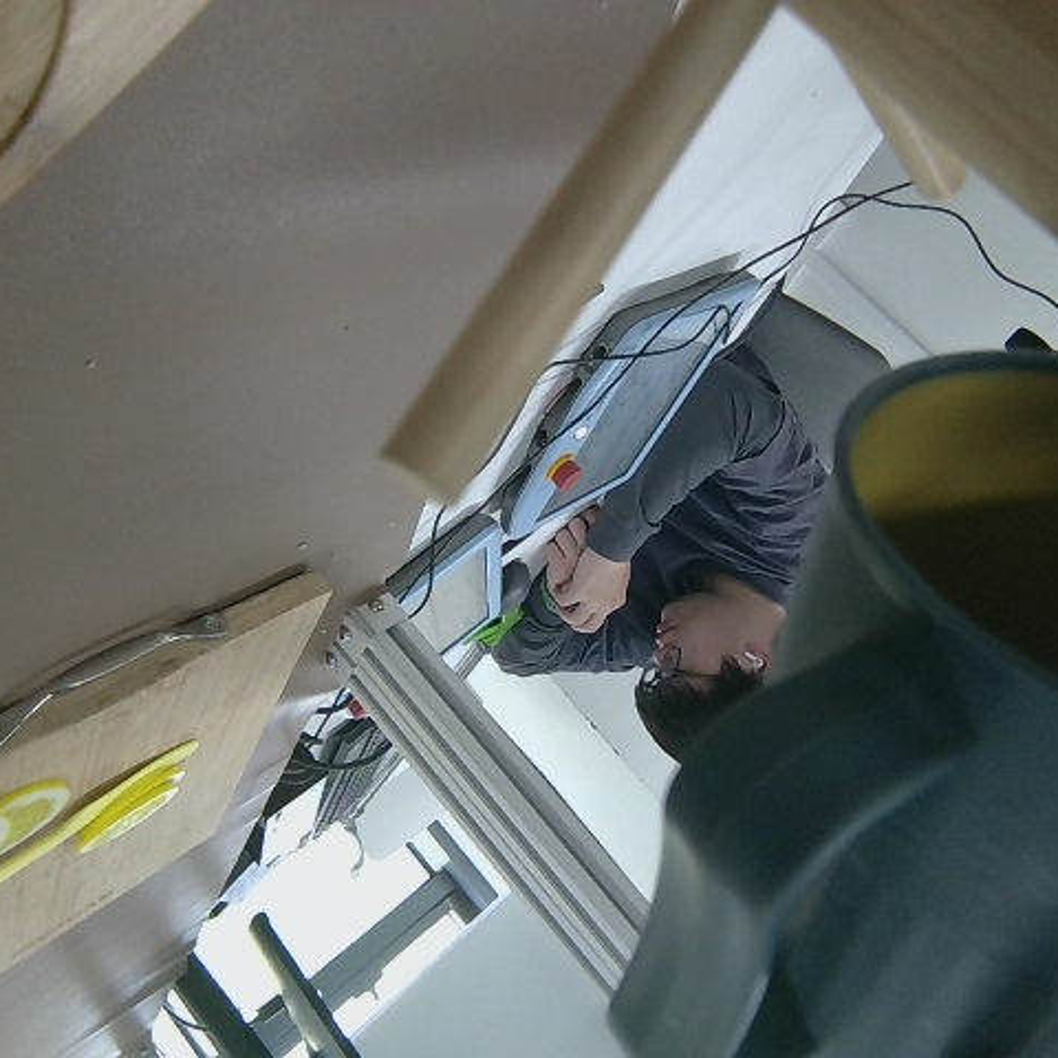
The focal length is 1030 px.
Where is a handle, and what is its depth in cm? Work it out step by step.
Pixel: (838, 743)
Endpoints: (679, 773), (815, 876)
Size in the image = sqrt((815 - 679)^2 + (876 - 773)^2) = 171 px
True size: about 1.6 cm
Distance from the camera = focal length * true size / size in the image = 1030 * 1.6 / 171 = 9.6 cm
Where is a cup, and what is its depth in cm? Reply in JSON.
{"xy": [962, 843], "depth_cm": 10.4}
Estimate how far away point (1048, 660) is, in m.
0.15
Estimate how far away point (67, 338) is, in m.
0.28
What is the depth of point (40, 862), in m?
0.53
